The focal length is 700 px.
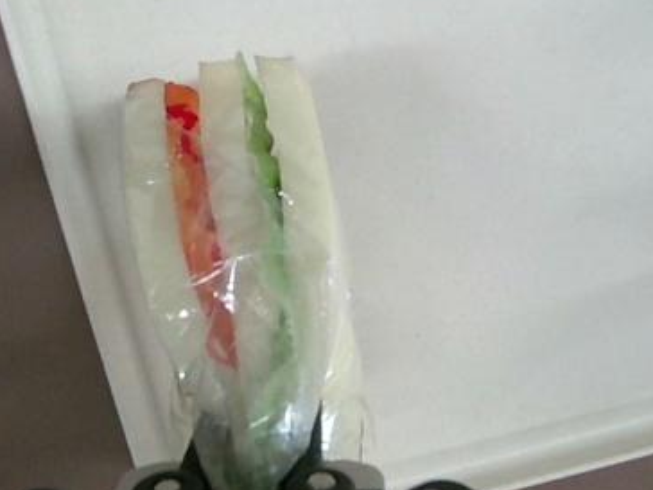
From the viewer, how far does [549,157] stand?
262 mm

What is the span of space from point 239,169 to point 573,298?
0.619 feet

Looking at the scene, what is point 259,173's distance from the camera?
5.45 inches

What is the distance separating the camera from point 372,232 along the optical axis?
26.4 centimetres

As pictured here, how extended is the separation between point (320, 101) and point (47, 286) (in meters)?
0.120

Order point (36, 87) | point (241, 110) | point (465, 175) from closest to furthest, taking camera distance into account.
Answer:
point (241, 110) → point (36, 87) → point (465, 175)

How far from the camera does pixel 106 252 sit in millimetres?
256

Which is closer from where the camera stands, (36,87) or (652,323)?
(36,87)

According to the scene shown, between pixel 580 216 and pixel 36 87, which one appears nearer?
pixel 36 87

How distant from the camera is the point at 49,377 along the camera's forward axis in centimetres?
27.1

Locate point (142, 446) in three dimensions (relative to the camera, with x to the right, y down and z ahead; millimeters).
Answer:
(-71, 78, 281)

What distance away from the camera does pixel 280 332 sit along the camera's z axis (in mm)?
127

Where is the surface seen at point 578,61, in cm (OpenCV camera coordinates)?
(9.4, -6.8, 25.2)

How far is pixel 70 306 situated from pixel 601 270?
207 millimetres

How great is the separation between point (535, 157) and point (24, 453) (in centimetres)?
22.7

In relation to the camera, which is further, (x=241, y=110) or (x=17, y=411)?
(x=17, y=411)

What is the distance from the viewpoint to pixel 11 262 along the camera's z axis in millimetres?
256

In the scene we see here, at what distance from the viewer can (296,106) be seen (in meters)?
0.148

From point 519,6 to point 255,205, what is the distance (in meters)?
0.158

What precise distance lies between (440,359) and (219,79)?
170 mm

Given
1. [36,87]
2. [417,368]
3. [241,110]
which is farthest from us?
[417,368]

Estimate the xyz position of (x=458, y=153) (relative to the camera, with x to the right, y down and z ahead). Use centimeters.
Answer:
(5.0, -3.5, 25.8)

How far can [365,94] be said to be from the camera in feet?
0.813
